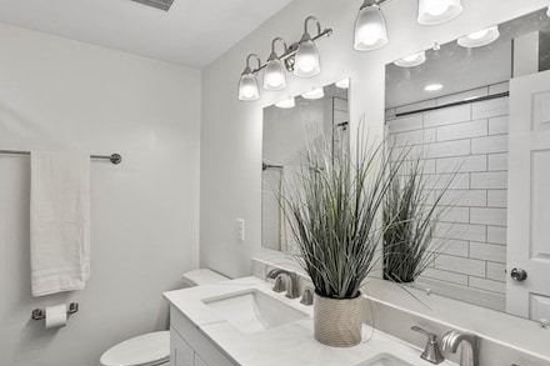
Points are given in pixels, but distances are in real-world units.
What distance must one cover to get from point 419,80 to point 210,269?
1.79 meters

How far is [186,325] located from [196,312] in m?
0.09

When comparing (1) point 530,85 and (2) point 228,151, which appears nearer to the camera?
(1) point 530,85

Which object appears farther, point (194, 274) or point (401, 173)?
point (194, 274)

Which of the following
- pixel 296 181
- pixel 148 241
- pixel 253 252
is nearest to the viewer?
pixel 296 181

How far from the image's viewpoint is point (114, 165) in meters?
2.12

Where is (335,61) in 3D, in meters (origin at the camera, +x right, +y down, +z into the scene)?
(0.25, -0.51, 1.38)

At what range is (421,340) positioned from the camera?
1.00 m

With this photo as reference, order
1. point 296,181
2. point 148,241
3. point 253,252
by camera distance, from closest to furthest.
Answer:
point 296,181 < point 253,252 < point 148,241

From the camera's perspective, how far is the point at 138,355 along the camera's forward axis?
5.71ft

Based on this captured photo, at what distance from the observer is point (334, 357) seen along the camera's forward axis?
0.96m

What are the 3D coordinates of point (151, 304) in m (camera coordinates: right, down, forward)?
(-0.84, 0.83, 2.22)

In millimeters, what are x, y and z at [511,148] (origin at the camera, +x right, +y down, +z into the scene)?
(619, -91, 872)

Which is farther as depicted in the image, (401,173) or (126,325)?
(126,325)

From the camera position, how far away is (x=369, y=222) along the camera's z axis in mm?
1036

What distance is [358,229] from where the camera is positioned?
1.03m

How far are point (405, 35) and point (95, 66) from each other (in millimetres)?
1835

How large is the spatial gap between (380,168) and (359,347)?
594 millimetres

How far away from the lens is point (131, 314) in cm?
215

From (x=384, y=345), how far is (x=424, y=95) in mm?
805

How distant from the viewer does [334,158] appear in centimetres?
128

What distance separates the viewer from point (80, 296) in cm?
198

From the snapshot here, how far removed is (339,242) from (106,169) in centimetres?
169
